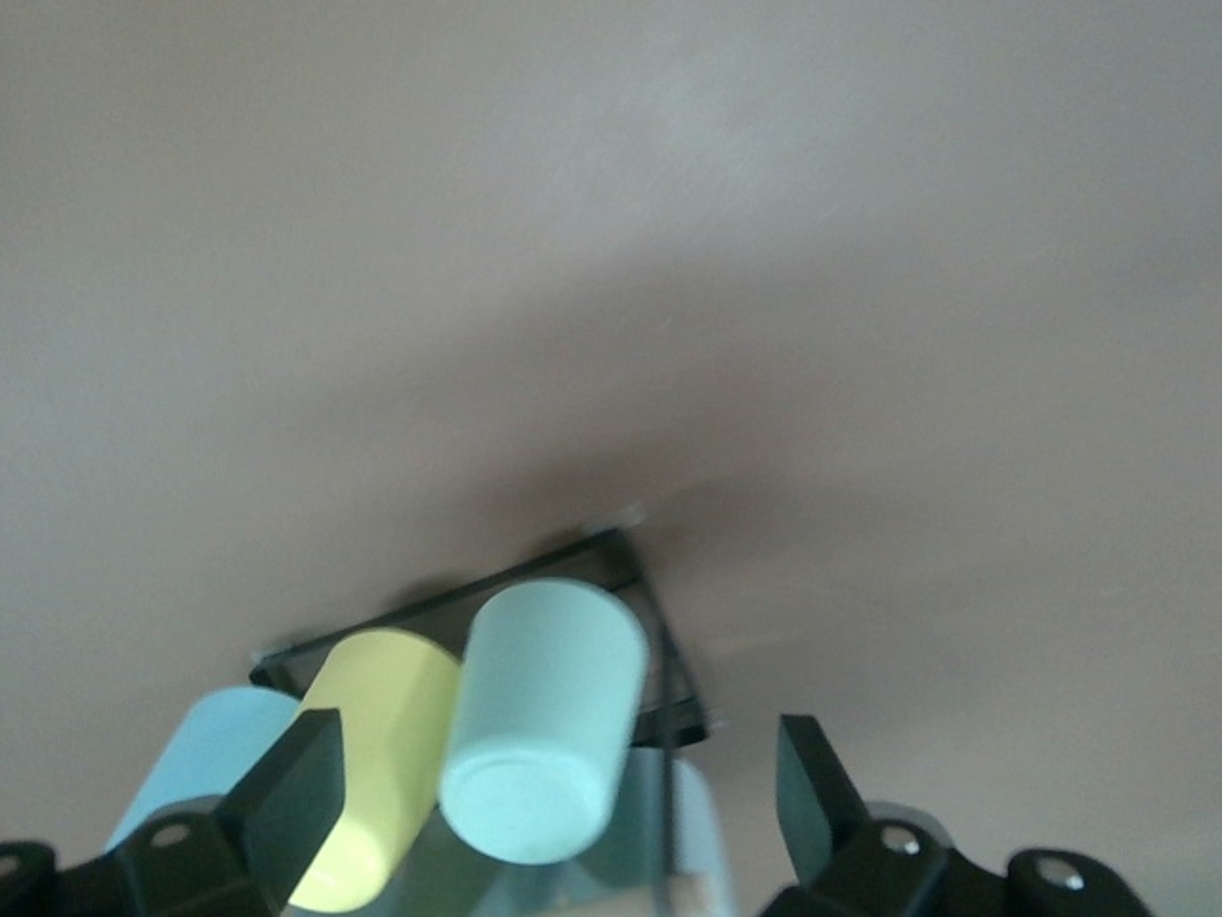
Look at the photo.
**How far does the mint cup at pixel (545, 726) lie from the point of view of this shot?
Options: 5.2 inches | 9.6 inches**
9.6 inches

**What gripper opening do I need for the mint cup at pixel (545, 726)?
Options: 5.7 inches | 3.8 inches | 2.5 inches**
2.5 inches

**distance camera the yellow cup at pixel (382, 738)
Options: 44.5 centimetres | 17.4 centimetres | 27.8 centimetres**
27.8 centimetres

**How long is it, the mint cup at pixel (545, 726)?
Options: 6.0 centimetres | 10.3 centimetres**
10.3 centimetres

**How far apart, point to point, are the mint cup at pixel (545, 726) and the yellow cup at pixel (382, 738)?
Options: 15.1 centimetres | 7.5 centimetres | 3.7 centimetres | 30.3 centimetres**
7.5 centimetres

